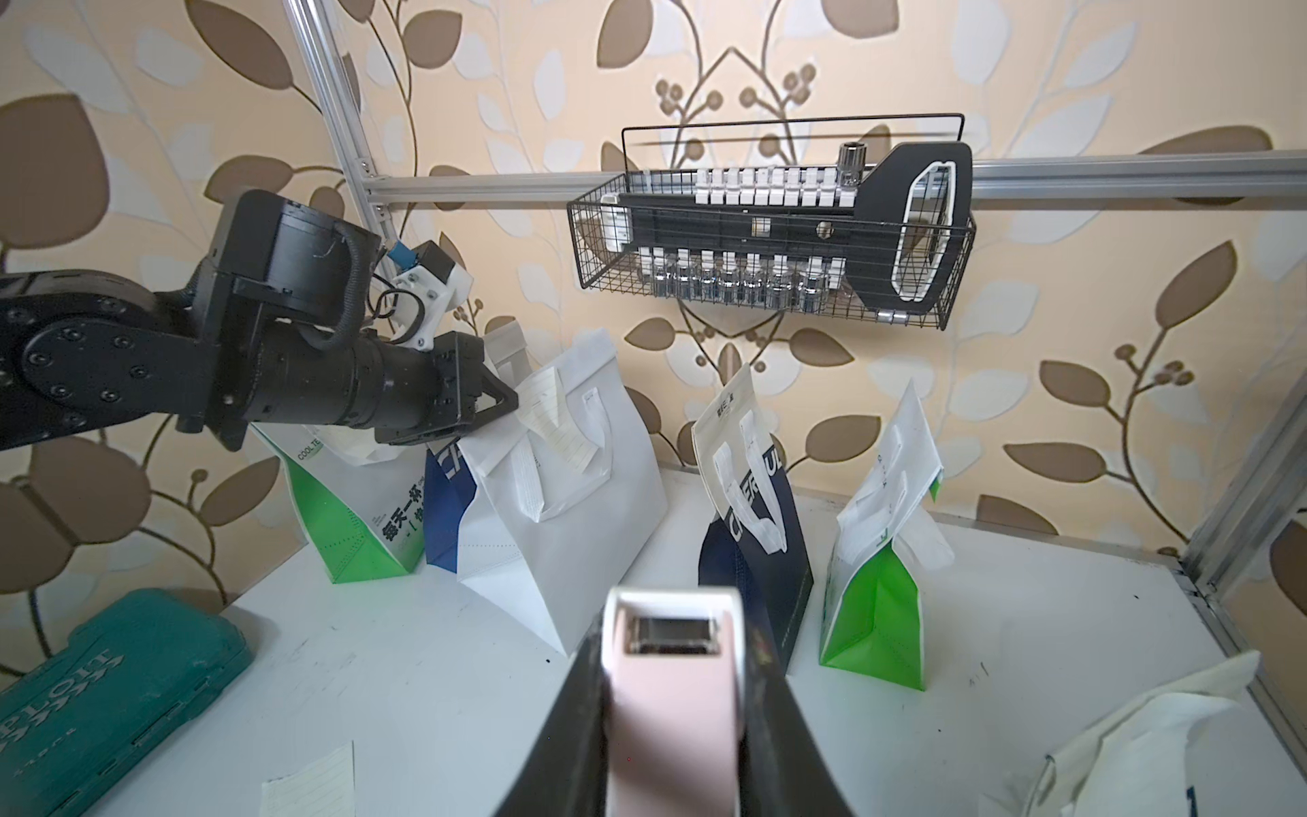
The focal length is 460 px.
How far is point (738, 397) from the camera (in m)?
0.438
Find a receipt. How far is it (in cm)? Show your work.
Pixel: (542, 401)
Edges: (529, 377), (576, 470)
Size in the image = √((576 − 529)² + (470 − 377)²) = 104 px
True size ≈ 10.6 cm
Depth = focal length × true size ÷ size in the image = 460 × 10.6 ÷ 104 = 46.9 cm
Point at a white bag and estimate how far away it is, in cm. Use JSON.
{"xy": [555, 525], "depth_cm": 47.9}
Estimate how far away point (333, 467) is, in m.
0.547
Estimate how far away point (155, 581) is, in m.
0.564
